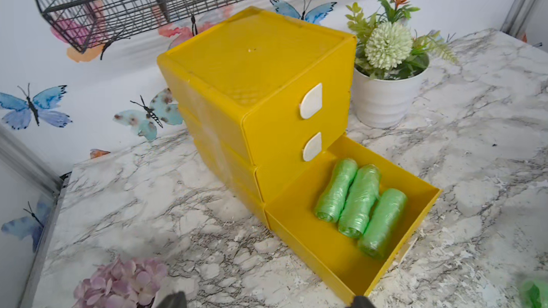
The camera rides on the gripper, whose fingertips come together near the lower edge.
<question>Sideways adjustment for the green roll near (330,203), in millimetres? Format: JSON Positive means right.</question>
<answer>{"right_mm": 103}</answer>
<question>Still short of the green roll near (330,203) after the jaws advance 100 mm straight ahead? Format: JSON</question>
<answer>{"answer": true}</answer>
